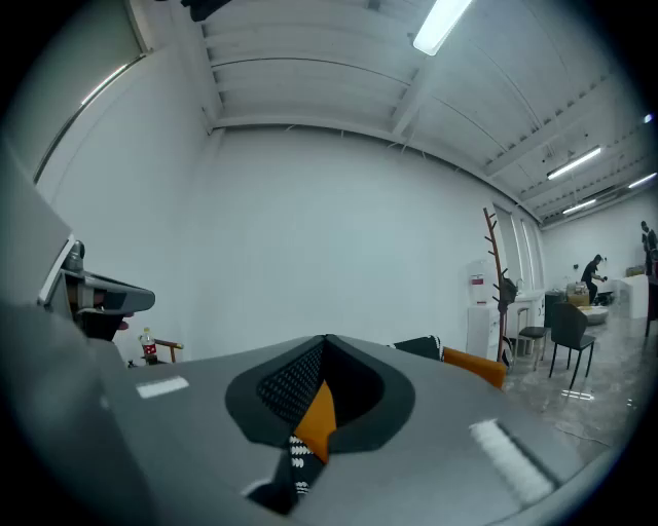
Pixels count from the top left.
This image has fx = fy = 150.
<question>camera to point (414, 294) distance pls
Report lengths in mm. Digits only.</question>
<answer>1233</answer>
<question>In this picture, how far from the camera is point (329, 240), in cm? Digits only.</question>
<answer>119.0</answer>
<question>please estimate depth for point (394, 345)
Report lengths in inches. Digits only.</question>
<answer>43.3</answer>
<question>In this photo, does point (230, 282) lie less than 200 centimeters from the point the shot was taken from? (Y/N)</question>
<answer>Y</answer>
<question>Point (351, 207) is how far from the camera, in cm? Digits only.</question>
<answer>127.7</answer>
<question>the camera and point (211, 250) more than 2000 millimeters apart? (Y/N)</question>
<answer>N</answer>
